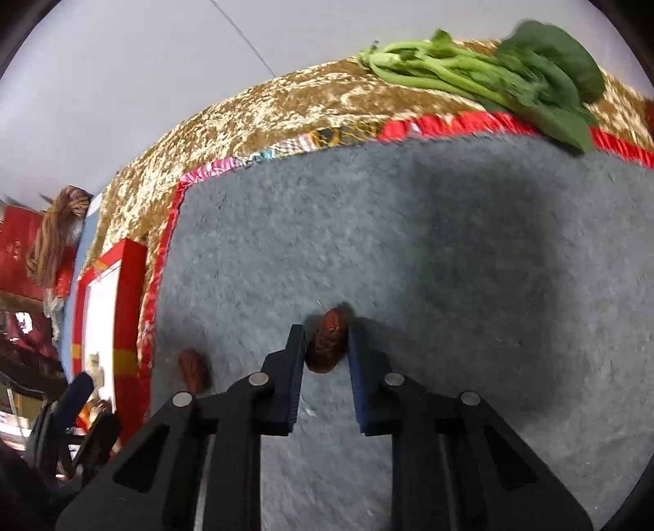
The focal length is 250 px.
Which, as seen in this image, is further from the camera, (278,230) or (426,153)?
(278,230)

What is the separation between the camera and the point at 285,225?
138mm

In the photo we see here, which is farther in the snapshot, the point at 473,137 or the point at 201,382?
the point at 201,382

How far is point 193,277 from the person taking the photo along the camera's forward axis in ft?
0.509

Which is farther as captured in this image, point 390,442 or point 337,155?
point 337,155

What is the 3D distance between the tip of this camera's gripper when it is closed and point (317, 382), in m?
0.024

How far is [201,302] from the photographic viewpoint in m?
0.148

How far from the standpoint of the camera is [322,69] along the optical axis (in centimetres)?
18.0

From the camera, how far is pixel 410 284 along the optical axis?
107 mm

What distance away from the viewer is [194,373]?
0.131 meters

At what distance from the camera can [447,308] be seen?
0.099m

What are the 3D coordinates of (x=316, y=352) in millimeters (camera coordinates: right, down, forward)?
(-4, 37, 109)

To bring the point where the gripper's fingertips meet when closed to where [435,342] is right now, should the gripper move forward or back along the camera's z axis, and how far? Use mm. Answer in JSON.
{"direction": "back", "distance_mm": 31}

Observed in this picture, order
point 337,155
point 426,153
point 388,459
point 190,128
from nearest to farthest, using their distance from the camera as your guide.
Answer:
point 388,459
point 426,153
point 337,155
point 190,128

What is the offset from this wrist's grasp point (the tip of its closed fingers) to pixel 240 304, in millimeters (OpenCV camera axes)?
(-49, -18, 8)

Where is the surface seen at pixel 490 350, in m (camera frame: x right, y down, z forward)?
(0.071, 0.034, 0.087)

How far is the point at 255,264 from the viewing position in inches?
5.49

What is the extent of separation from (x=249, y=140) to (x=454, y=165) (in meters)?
0.149

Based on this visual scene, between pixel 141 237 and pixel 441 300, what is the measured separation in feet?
0.936

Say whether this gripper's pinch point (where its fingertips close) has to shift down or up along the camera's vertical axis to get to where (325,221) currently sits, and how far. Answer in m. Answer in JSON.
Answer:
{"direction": "up", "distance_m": 0.062}

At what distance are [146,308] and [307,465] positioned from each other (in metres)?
0.170

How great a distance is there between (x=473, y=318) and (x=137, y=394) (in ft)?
0.861

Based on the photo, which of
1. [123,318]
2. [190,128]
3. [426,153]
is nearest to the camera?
[426,153]

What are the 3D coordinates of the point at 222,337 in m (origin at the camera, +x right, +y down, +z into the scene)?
(-0.060, 0.039, 0.137)

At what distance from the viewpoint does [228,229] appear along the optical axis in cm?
15.3

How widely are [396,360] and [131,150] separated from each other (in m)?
0.496

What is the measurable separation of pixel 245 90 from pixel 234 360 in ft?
0.886
